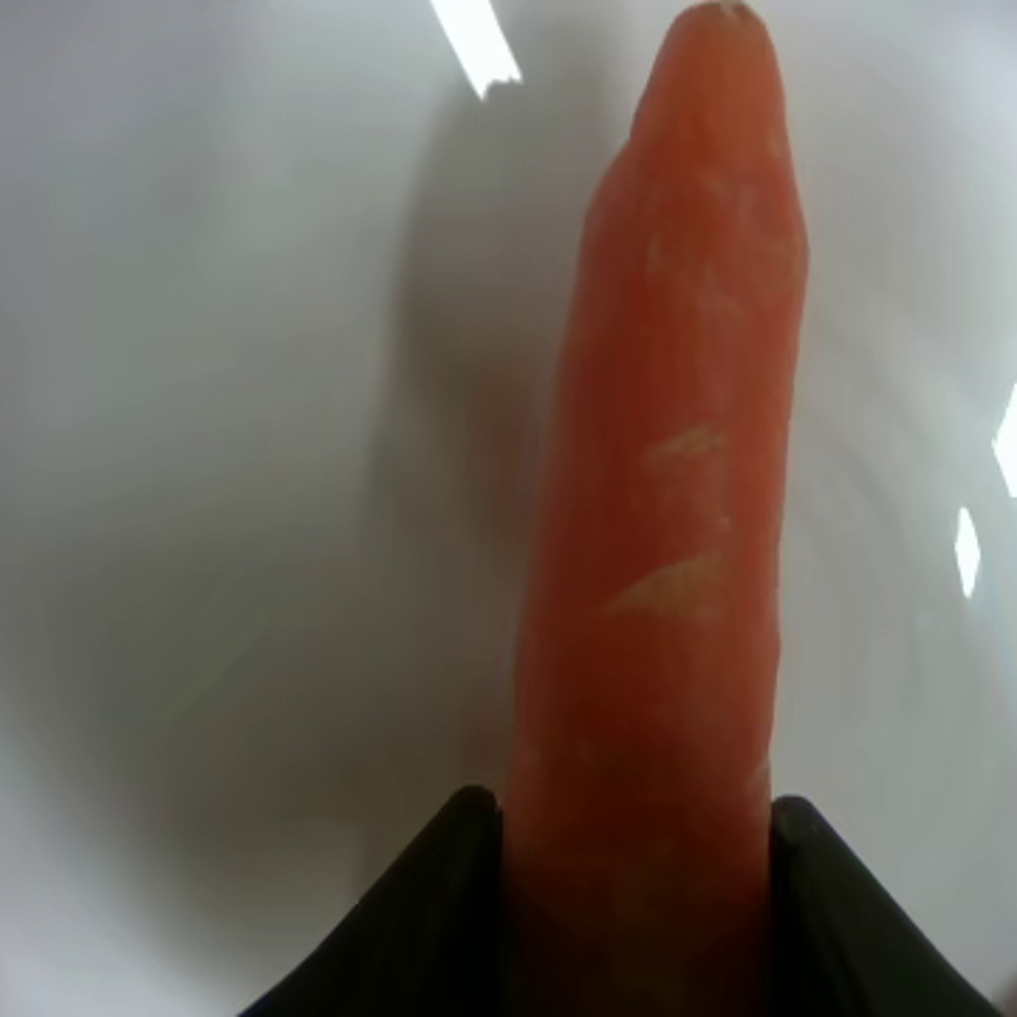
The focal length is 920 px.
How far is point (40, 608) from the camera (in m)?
0.098
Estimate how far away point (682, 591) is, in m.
0.072
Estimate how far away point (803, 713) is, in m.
0.107
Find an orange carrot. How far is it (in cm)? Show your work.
Position in the image: (651, 625)
Endpoints: (541, 502), (781, 516)
Span in pixels = √((781 − 541)² + (516 − 502)²) = 240 px
True span ≈ 2.0 cm
Depth = focal length × true span ÷ span in pixels = 920 × 2.0 ÷ 240 = 7.7 cm
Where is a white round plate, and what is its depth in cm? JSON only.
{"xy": [151, 238], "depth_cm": 8.4}
